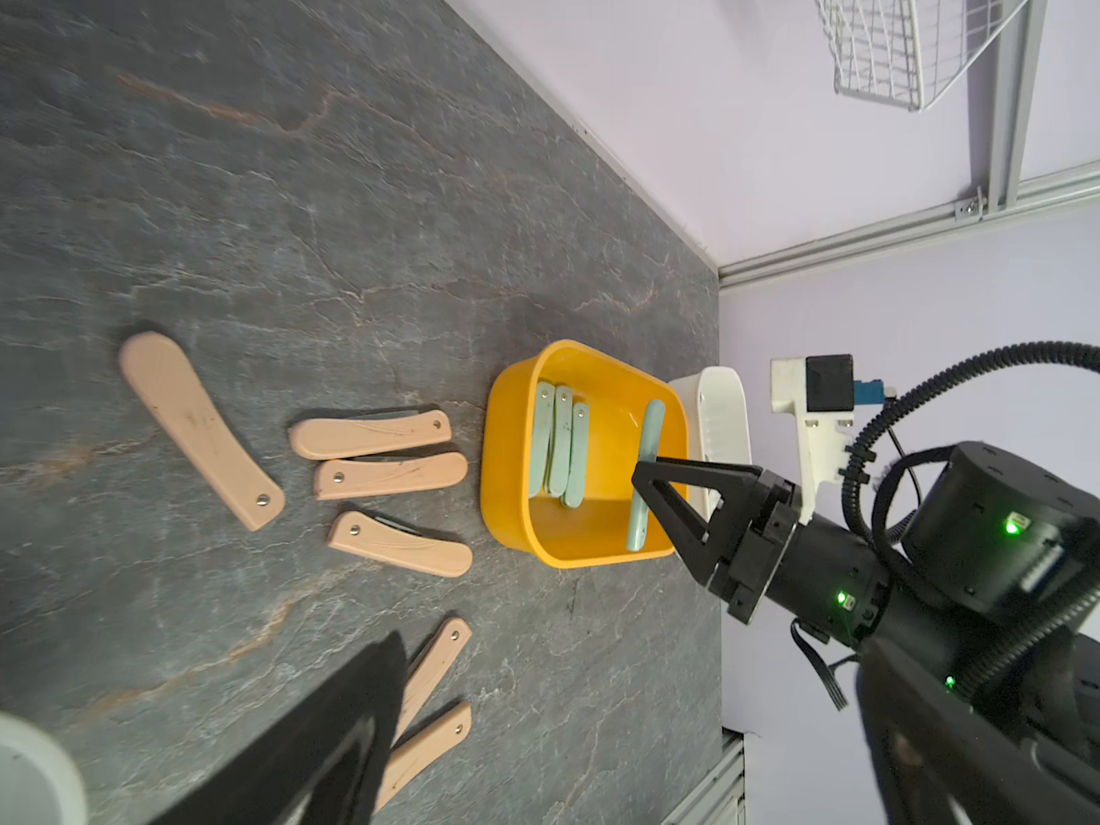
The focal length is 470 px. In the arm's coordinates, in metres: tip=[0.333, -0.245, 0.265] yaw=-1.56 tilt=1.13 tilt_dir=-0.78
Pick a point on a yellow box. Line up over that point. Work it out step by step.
Yellow box: at (599, 375)
Going straight down, the gripper lands at: (203, 581)
Error right in the image: about 0.253 m
Error up in the image: about 0.148 m
Image right, in the arm's axes = (cos(yaw), sin(yaw)) = (cos(-1.56), sin(-1.56)) = (0.011, -1.000)
Image up, in the arm's axes = (-sin(yaw), cos(yaw)) = (1.000, 0.011)
Move = error right * image right + error up * image up = 0.253 * (0.011, -1.000) + 0.148 * (1.000, 0.011) = (0.151, -0.251) m
New position = tip + move = (0.333, -0.245) + (0.151, -0.251) = (0.484, -0.496) m
Distance to move = sqrt(0.151^2 + (-0.251)^2) = 0.293 m
Lined up before moving (within 0.02 m)? 0.293 >= 0.02, so no
